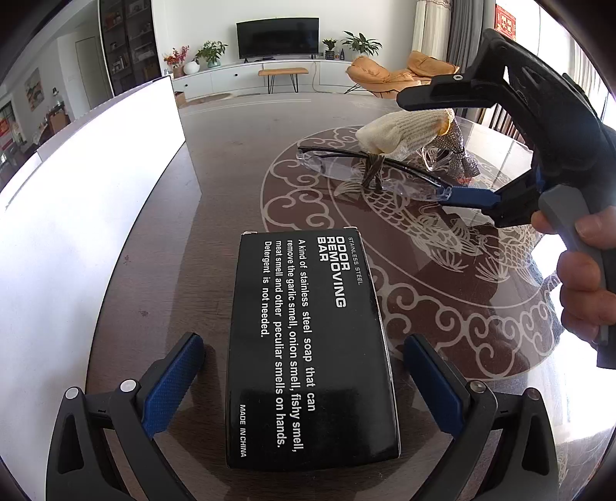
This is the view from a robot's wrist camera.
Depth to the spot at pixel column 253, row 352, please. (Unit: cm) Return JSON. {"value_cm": 8.0}
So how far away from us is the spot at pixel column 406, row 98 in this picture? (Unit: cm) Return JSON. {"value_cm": 10.2}
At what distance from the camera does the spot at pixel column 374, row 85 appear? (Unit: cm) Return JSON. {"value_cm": 130.0}
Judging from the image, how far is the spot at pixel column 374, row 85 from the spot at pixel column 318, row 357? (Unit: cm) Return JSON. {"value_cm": 190.5}
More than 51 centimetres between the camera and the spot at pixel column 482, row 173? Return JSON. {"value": false}
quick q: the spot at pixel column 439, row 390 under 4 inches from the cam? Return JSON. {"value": true}
